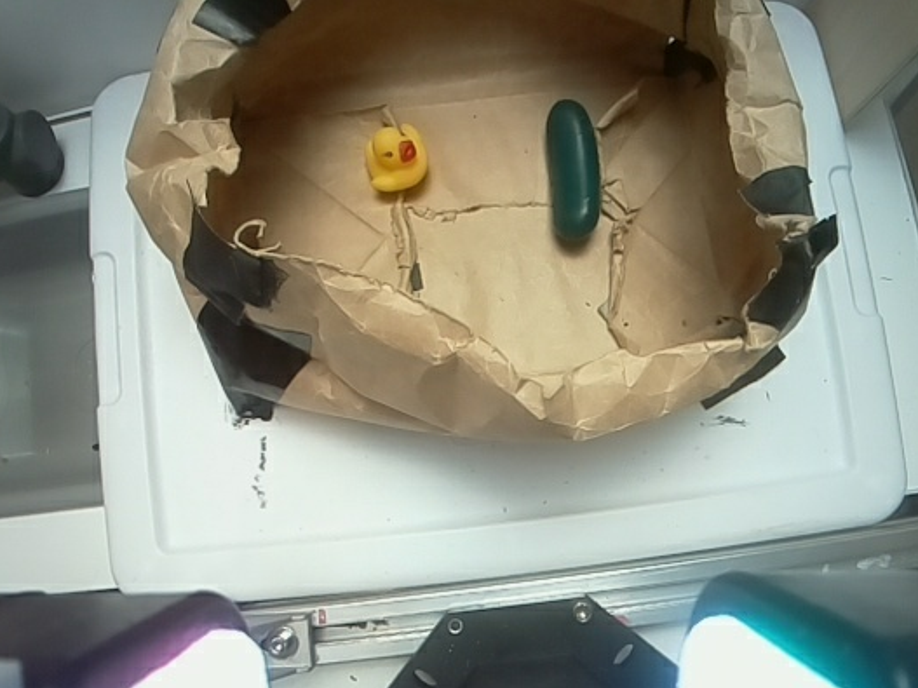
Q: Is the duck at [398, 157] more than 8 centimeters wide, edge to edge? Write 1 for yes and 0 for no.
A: 0
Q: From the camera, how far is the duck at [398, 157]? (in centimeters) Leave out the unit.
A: 28.9
